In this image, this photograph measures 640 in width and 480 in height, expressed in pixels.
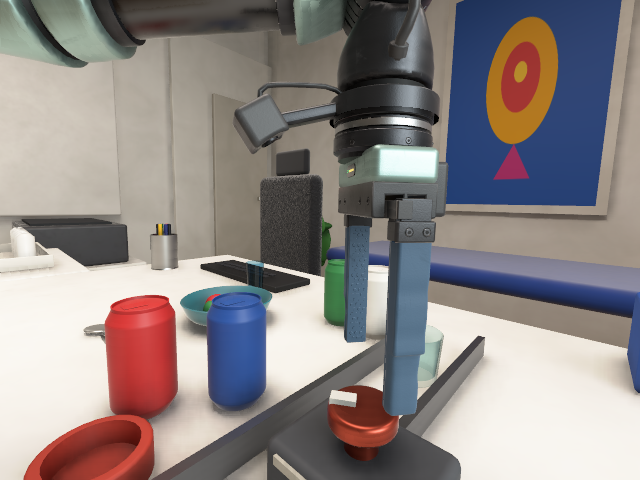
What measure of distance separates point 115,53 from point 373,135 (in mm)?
170

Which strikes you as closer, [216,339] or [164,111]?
[216,339]

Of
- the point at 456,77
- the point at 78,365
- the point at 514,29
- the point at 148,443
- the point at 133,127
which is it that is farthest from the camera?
the point at 133,127

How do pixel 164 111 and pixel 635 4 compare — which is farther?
pixel 164 111

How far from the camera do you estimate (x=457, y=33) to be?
2139 mm

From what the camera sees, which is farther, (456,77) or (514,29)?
(456,77)

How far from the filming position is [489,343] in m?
0.515

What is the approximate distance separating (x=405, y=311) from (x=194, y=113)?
3.284 meters

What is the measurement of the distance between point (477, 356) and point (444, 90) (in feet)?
7.524

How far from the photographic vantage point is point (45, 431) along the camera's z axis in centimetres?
30.0

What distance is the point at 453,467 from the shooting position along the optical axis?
0.694 ft

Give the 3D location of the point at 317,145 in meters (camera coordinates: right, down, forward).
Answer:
(-0.026, -0.982, 3.149)

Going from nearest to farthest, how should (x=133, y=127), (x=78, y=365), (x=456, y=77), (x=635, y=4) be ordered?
1. (x=78, y=365)
2. (x=635, y=4)
3. (x=456, y=77)
4. (x=133, y=127)

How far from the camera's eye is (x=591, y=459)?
28.0 cm

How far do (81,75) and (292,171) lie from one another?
6.567ft

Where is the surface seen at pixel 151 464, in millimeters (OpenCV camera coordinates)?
(-142, 189, 255)

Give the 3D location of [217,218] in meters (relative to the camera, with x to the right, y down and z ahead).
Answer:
(-1.065, -0.223, 3.148)

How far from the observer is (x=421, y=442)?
0.231 metres

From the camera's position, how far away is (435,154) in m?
0.166

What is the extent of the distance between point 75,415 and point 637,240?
7.865 feet

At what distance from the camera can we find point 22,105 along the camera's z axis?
205.2cm

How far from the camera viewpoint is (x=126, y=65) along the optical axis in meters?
2.544

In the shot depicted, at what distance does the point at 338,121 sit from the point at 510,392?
0.397 metres
